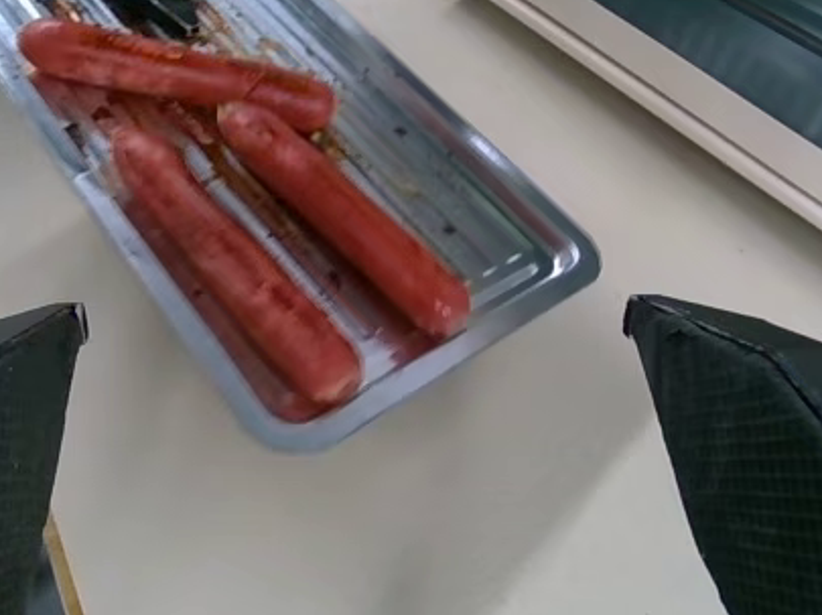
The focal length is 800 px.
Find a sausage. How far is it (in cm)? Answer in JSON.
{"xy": [293, 169], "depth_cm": 23.4}
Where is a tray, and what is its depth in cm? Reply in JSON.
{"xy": [433, 171], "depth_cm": 26.5}
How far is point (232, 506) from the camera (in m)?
0.23
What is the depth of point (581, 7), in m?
0.36
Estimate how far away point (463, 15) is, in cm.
44.5
